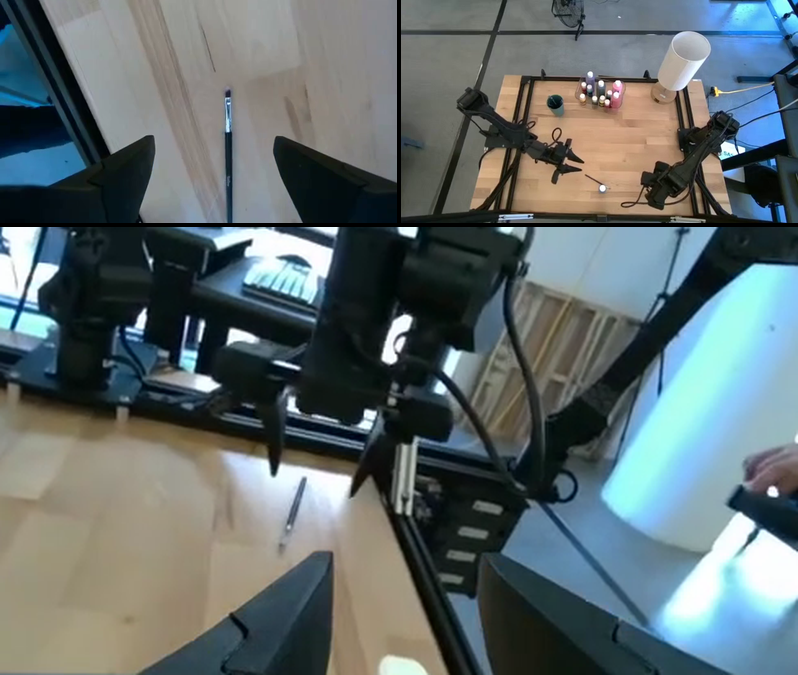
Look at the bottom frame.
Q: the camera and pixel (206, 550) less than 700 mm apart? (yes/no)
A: yes
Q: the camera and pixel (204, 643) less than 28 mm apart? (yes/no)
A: no
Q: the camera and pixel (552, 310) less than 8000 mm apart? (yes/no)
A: yes
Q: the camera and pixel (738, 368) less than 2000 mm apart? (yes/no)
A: no
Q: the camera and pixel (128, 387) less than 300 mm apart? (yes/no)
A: no
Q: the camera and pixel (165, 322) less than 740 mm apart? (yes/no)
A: no
